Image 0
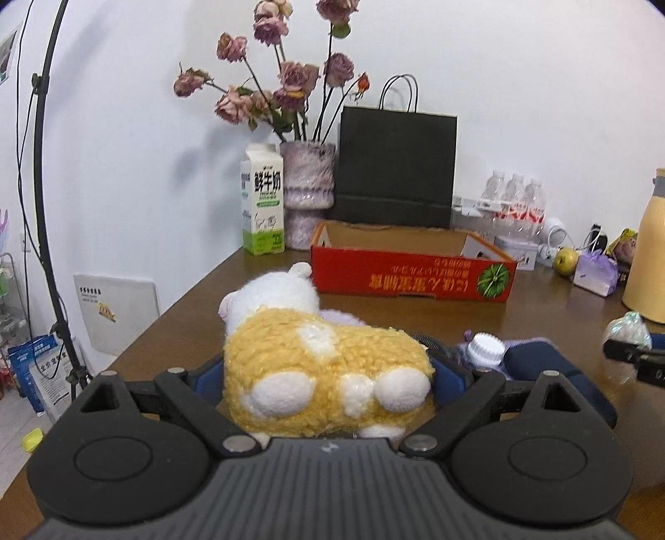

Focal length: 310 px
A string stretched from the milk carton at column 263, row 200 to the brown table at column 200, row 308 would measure 288 millimetres.
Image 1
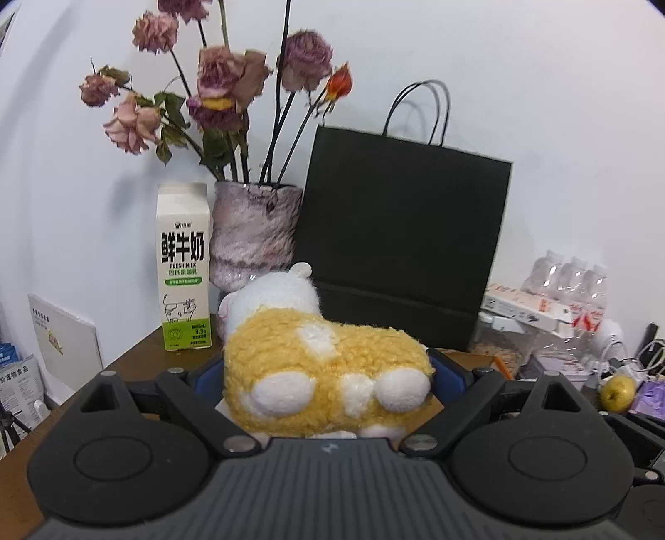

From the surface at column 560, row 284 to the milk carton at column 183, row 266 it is 600 millimetres.
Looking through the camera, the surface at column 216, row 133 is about 352 millimetres away.
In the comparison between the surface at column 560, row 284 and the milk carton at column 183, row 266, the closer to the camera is the milk carton at column 183, row 266.
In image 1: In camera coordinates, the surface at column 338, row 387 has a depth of 97 millimetres.
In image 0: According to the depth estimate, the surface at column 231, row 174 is 740 millimetres from the camera.
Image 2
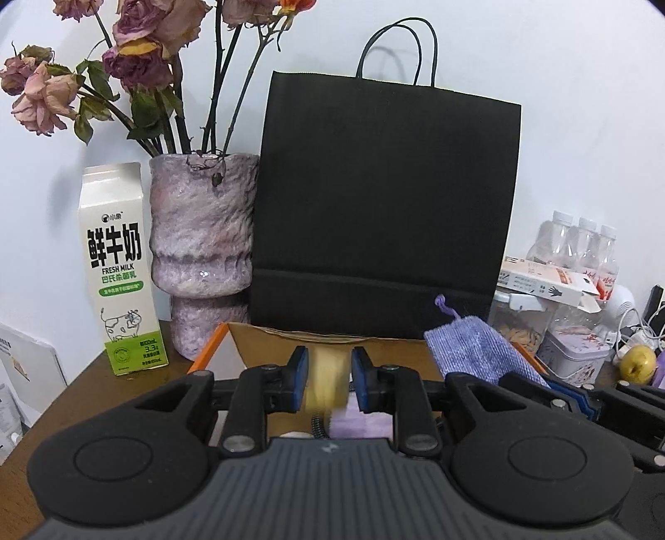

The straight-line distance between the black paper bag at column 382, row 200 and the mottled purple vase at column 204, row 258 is 179 millimetres.
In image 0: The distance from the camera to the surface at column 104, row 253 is 834 millimetres.
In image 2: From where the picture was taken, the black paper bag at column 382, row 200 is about 276 millimetres away.
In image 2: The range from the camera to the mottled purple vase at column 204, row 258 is 283 millimetres.
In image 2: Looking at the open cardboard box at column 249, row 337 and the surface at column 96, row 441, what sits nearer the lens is the surface at column 96, row 441.
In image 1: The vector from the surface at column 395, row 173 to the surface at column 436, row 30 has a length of 295 millimetres.
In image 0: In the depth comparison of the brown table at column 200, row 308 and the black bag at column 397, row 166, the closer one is the brown table.
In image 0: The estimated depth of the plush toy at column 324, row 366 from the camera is 100 millimetres.
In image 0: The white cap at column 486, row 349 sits 271 millimetres from the camera.
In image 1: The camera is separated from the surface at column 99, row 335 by 641 millimetres.
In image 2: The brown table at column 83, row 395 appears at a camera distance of 241 millimetres.
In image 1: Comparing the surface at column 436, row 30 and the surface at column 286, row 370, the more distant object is the surface at column 436, row 30.
